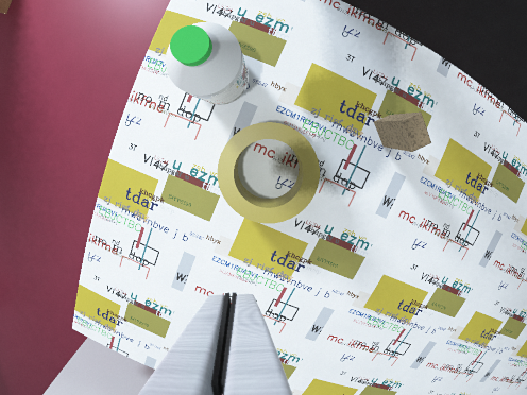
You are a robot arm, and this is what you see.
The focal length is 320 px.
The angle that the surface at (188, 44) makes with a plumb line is 90°.
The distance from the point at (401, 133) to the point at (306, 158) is 10.6 cm.
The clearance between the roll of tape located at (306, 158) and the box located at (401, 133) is 9.0 cm.
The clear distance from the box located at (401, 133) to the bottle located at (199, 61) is 16.2 cm.
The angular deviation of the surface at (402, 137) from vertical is 1°.
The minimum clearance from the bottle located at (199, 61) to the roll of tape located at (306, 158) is 3.7 cm.
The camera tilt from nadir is 12°.
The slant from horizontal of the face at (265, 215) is 0°.
